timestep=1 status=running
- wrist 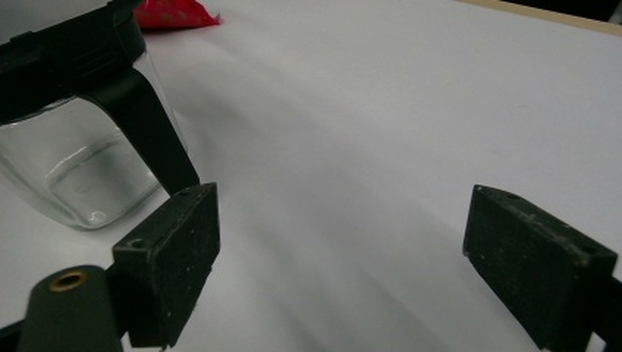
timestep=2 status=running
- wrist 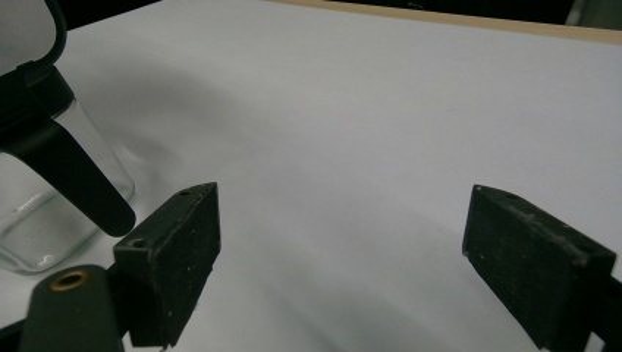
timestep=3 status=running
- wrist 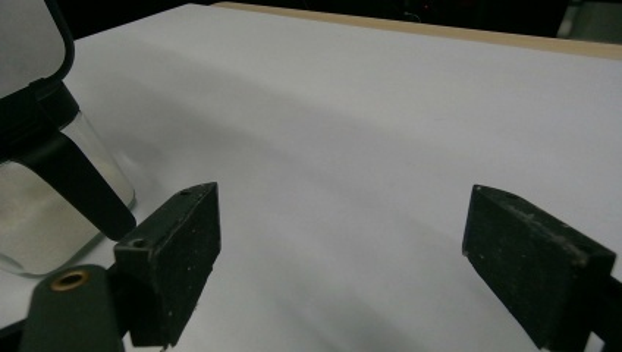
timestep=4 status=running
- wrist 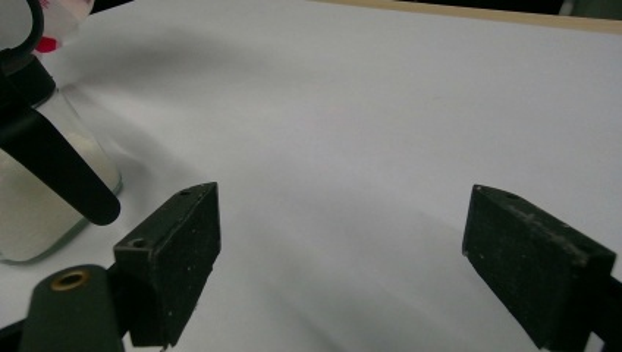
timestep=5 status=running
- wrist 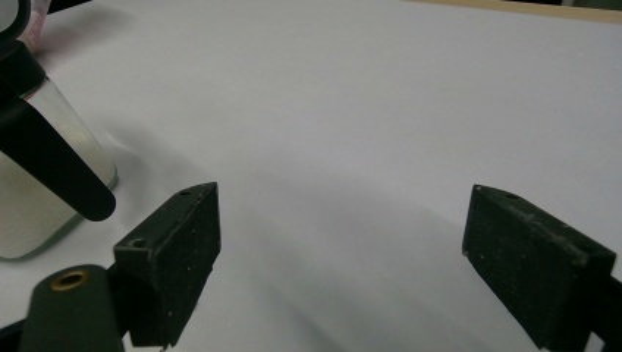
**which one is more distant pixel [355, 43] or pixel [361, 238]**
pixel [355, 43]

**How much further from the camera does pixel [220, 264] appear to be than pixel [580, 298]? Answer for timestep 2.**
9.3 cm

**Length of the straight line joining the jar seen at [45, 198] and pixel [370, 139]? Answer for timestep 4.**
17.7 cm

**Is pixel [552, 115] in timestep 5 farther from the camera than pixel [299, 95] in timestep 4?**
no

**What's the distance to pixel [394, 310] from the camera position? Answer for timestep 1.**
12.5 cm

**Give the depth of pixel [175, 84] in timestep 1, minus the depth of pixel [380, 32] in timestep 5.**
-5.5 cm

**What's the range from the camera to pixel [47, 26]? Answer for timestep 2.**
12.1 cm

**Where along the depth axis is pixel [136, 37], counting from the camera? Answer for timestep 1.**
13.2 cm

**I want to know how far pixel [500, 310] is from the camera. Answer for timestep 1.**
12.4 cm

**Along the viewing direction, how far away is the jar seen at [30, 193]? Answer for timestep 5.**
14.5 cm

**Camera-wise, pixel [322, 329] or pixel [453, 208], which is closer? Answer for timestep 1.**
pixel [322, 329]

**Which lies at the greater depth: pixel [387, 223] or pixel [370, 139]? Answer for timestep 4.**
pixel [370, 139]

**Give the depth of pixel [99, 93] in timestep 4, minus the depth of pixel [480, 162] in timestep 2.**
11.6 cm

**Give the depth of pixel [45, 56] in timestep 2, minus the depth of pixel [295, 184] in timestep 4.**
-6.0 cm

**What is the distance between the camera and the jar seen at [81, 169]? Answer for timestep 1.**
13.7 cm

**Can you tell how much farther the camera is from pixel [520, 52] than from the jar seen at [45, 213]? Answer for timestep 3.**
15.0 cm

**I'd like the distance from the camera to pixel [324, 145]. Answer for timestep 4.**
20.5 cm

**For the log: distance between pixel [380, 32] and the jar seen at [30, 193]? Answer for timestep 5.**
28.9 cm

